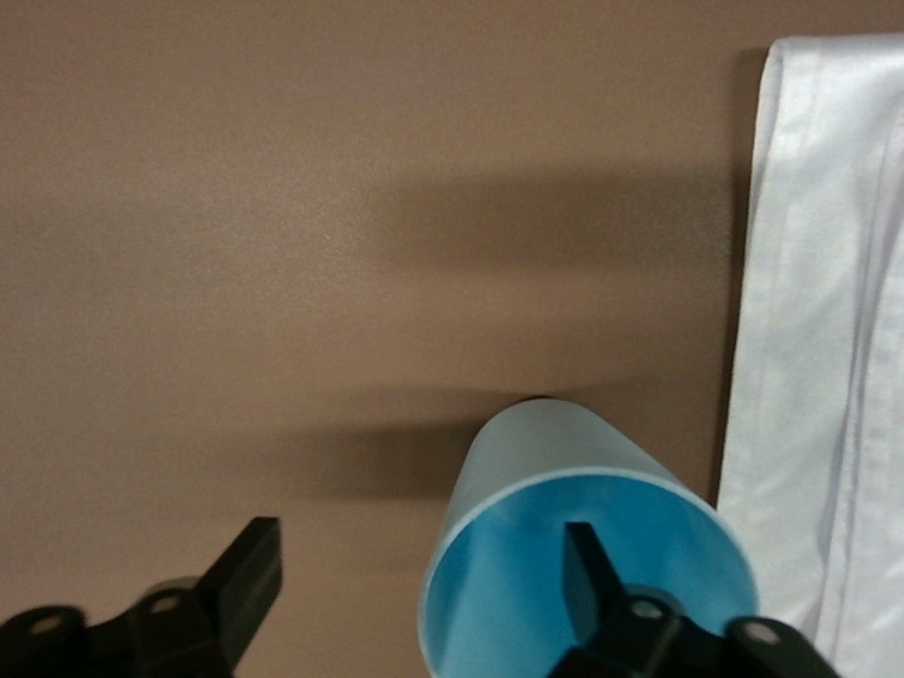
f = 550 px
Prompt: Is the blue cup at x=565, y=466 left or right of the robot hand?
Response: right

